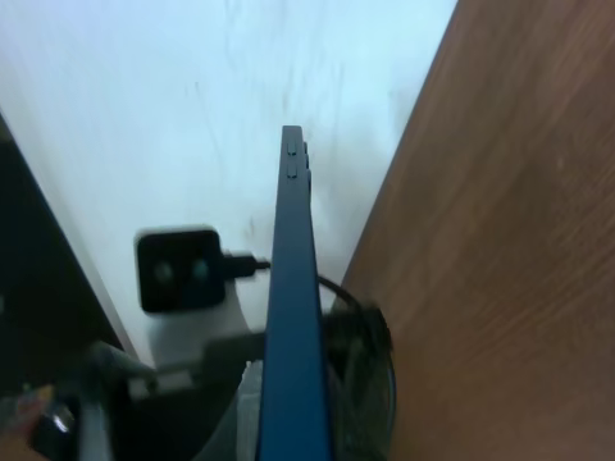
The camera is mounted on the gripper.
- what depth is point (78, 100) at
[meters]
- Point (78, 100) sits about 0.330 m away.
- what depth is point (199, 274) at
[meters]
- Point (199, 274) sits about 0.224 m away.
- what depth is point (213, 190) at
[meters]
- Point (213, 190) sits about 0.456 m away.
